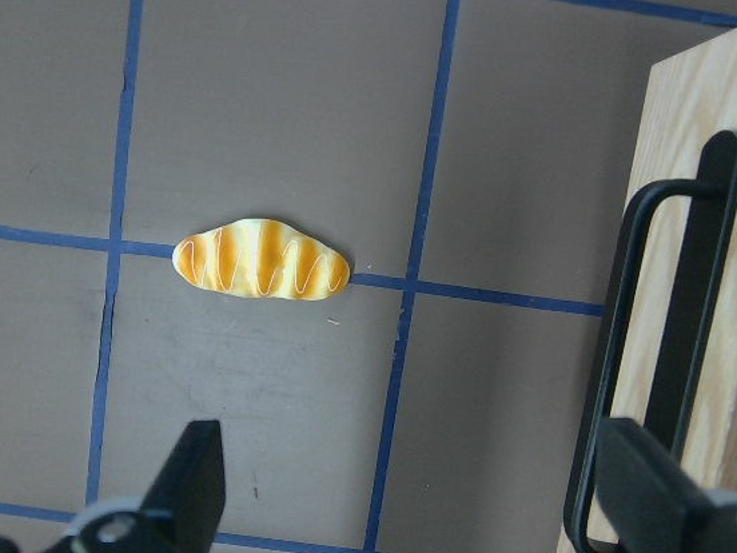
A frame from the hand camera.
From where this photo was taken, how far away is the spot at pixel 429,293? Spell it out.
Fifty-one centimetres.

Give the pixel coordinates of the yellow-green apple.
Not in this picture.

the depth at the handle at 674,349? Spell it out.
Twenty-seven centimetres.

